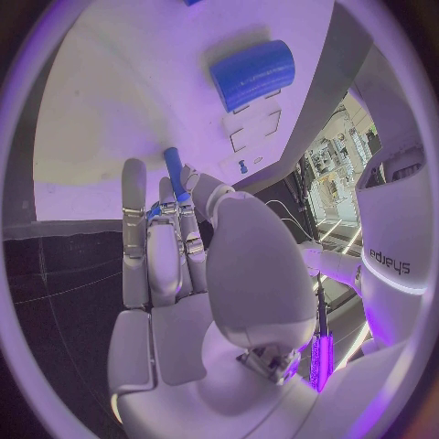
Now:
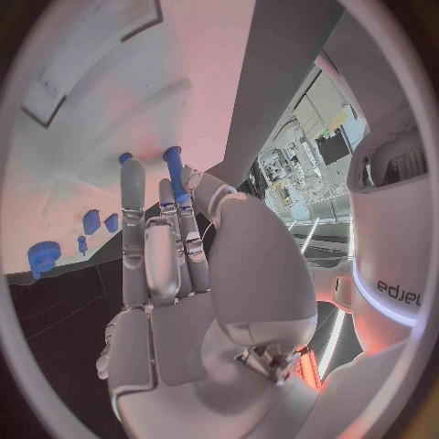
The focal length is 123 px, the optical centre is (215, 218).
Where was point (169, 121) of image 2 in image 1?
[261, 145]
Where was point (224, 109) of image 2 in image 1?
[284, 137]
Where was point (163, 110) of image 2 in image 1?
[261, 142]
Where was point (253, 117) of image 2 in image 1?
[300, 136]
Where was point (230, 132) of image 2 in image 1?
[286, 145]
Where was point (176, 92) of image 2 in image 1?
[267, 136]
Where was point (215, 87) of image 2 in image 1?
[282, 131]
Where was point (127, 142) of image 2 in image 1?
[244, 154]
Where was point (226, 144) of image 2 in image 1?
[283, 150]
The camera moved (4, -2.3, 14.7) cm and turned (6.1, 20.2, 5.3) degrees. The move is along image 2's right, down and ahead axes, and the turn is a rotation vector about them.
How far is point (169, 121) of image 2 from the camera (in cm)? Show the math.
In image 1: (261, 145)
Lens distortion: too large to triangulate
Depth by eye ≈ 9.2 cm
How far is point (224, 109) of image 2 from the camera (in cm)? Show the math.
In image 1: (284, 137)
Lens distortion: too large to triangulate
Depth by eye ≈ 11.9 cm
